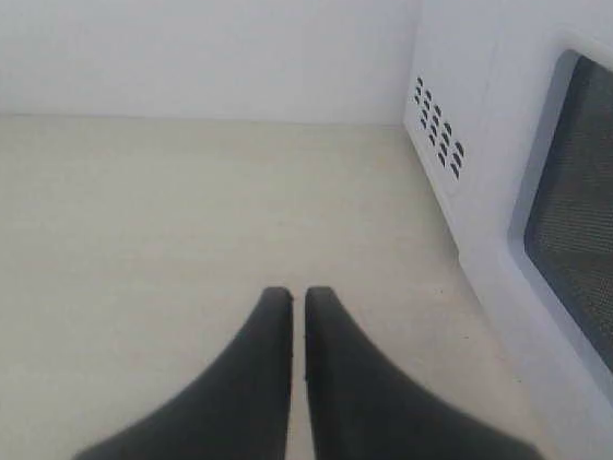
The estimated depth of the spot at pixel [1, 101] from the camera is 24.9 in.
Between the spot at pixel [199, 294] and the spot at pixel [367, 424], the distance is 13.6 in.
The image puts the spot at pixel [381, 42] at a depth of 23.1 in.
